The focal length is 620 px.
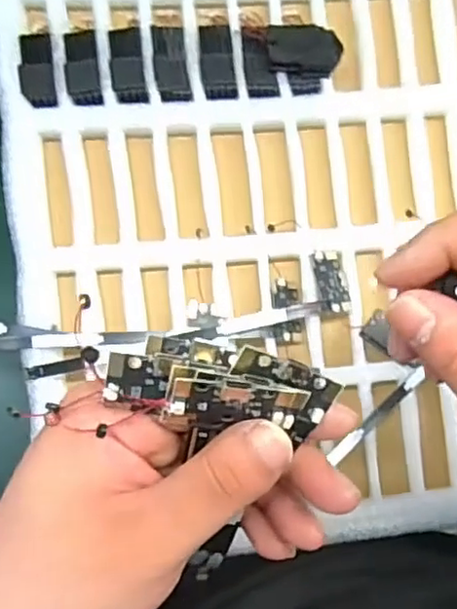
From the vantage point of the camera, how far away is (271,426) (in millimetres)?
186

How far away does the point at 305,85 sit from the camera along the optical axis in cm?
38.0

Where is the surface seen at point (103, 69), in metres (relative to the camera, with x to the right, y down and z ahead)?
(-0.067, -0.129, 0.387)

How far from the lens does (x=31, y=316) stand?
0.36m

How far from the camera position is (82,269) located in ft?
1.22

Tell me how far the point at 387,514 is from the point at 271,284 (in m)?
0.15

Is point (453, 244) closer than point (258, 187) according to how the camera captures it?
Yes

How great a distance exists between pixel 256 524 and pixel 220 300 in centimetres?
15.7

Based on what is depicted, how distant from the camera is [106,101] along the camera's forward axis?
38.5 centimetres

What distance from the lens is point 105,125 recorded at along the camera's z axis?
0.38m

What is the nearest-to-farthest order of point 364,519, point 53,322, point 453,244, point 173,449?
1. point 453,244
2. point 173,449
3. point 364,519
4. point 53,322

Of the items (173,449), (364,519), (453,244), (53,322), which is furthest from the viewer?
(53,322)

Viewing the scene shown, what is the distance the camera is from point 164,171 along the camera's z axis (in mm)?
382

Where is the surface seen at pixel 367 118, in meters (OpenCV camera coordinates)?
(0.084, -0.109, 0.383)

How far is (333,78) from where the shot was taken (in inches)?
14.92

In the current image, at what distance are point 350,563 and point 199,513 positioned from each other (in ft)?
0.62

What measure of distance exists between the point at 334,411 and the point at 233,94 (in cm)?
24.0

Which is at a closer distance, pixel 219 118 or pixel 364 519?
pixel 364 519

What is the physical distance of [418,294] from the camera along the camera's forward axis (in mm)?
194

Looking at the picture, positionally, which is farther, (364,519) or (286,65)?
(286,65)

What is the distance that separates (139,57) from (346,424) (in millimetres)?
270

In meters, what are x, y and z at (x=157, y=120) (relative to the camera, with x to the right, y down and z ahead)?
(-0.038, -0.103, 0.384)

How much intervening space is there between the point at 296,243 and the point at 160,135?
9.9 centimetres
